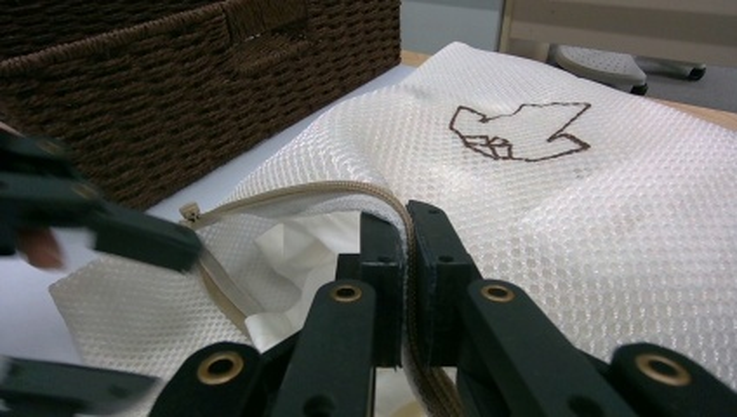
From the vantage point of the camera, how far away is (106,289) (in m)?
0.191

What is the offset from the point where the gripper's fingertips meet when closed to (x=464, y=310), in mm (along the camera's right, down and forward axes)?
(10, 13, -41)

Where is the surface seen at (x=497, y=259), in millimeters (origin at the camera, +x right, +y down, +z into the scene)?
(44, 18, 128)

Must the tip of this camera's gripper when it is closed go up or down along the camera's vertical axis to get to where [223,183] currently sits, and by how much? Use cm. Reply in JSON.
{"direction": "up", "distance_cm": 2.7}

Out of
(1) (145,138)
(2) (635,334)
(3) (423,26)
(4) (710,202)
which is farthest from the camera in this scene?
(3) (423,26)

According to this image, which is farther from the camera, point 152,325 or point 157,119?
point 157,119

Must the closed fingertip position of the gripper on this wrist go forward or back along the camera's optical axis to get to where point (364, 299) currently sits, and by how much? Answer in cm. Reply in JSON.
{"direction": "back", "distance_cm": 4.4}

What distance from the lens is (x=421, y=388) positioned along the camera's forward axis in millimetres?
88

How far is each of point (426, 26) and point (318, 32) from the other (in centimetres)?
128.3

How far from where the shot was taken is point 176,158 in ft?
0.956

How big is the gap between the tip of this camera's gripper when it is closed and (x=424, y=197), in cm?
5.3

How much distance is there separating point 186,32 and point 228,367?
27.4 centimetres

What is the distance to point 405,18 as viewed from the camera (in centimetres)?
150.7

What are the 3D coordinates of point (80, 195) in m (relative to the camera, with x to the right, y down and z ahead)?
(-0.115, -0.005, 0.150)

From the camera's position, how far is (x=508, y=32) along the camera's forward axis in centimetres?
132.6

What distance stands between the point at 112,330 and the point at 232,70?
206mm

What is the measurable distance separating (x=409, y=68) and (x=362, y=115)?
0.954 feet

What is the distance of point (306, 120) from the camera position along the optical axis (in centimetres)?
37.8

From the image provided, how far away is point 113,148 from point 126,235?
140 mm

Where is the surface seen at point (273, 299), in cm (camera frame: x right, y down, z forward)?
(-4.7, 4.6, 18.9)

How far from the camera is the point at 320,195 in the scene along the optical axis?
0.135m

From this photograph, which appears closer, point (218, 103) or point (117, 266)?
point (117, 266)

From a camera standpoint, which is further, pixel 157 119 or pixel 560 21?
pixel 560 21

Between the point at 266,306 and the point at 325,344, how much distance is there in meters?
0.142

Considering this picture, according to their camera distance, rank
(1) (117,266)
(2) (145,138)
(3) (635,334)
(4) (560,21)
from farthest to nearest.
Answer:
1. (4) (560,21)
2. (2) (145,138)
3. (1) (117,266)
4. (3) (635,334)

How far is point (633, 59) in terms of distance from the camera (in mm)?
1585

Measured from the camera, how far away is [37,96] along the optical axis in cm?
21.8
